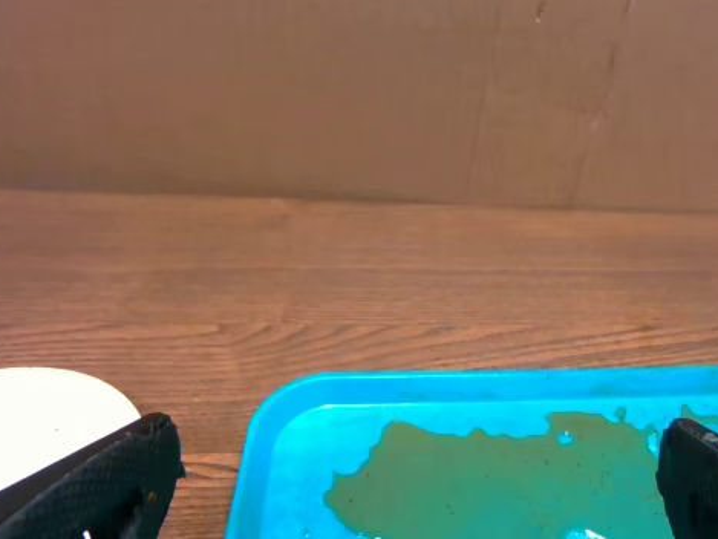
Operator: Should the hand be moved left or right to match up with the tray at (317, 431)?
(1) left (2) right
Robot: (1) left
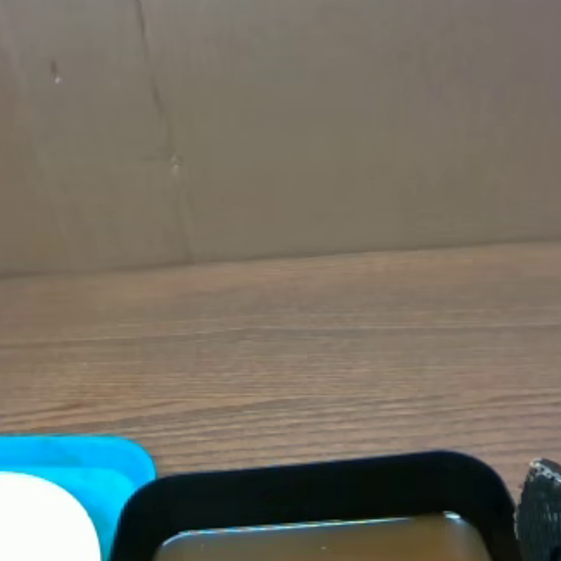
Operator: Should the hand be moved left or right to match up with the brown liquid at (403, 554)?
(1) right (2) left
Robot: (1) right
